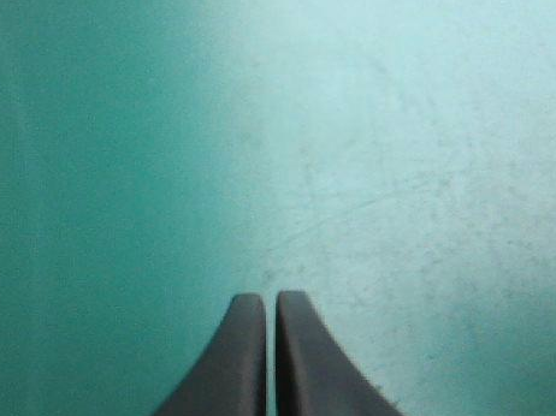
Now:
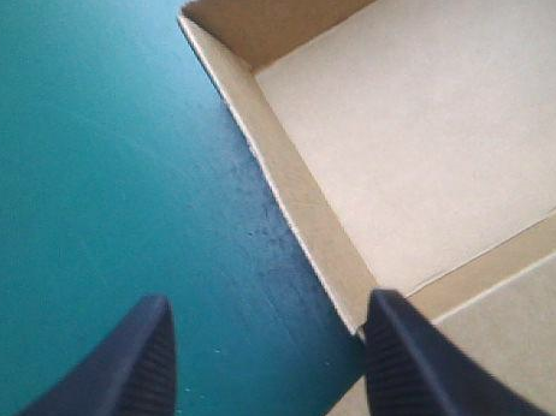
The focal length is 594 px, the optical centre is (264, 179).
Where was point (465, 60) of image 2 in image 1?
out of view
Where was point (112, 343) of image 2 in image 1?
on the gripper
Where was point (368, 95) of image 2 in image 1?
out of view
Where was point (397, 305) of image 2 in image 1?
on the gripper
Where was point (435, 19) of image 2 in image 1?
out of view
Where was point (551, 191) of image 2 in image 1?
out of view
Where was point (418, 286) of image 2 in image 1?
out of view
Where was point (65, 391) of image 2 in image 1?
on the gripper
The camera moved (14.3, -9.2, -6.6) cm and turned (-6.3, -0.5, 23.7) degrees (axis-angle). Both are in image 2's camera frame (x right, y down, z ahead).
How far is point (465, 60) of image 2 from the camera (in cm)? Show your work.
Match in image 1: out of view, so can't triangulate
Estimated depth ≈ 38.2 cm
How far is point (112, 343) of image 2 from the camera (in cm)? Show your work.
Match in image 1: it moves with the camera, so can't triangulate
Estimated depth ≈ 9.5 cm
